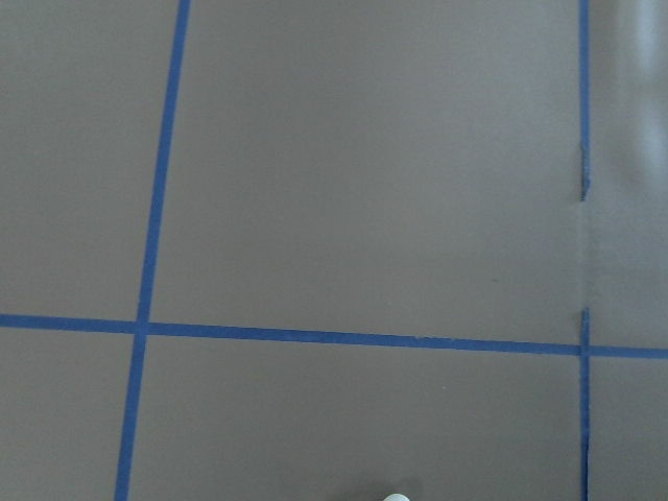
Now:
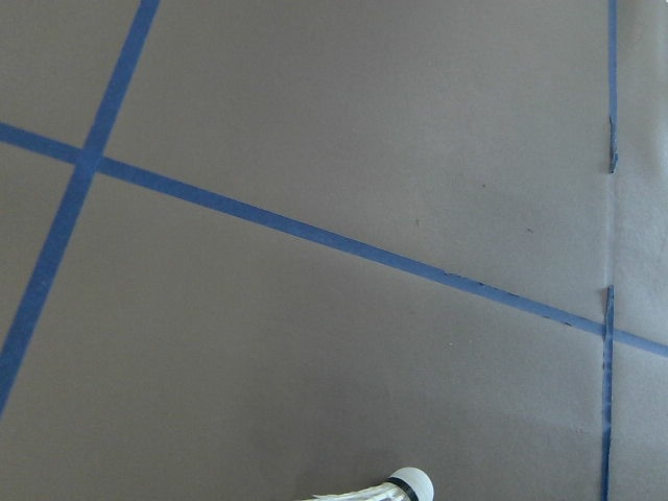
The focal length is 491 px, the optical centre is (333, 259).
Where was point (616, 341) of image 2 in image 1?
[593, 357]
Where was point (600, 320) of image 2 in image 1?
[575, 342]
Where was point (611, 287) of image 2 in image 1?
[585, 310]
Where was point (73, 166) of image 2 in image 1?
[133, 335]
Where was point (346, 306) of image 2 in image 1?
[336, 384]
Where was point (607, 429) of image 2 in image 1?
[586, 433]
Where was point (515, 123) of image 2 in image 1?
[474, 185]
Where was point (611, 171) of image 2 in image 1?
[582, 199]
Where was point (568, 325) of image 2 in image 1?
[540, 353]
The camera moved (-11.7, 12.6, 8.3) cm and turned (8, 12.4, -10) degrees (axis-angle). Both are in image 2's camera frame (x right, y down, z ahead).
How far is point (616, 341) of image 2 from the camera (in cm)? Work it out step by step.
Match in image 1: (593, 357)
Lens distortion: small
With the camera's turn undone = (593, 357) rotated by (-8, -12.4, 10) degrees = (452, 453)
Parallax in x = 452 - 616 = -164 px
Pixels from centre = 452 - 333 = 119 px
Depth = (focal length · move right - pixels from centre · move ahead) / parallax = (491 · (-11.7) - 119 · 8.3) / (-164) = (-5744.7 - 987.7) / (-164) = -6732.4 / (-164) = 41.1 cm
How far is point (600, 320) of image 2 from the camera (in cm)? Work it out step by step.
Match in image 1: (575, 342)
Lens distortion: small
With the camera's turn undone = (575, 342) rotated by (-8, -12.4, 10) degrees = (438, 436)
Parallax in x = 438 - 600 = -162 px
Pixels from centre = 438 - 333 = 105 px
Depth = (focal length · move right - pixels from centre · move ahead) / parallax = (491 · (-11.7) - 105 · 8.3) / (-162) = (-5744.7 - 871.5) / (-162) = -6616.2 / (-162) = 40.8 cm
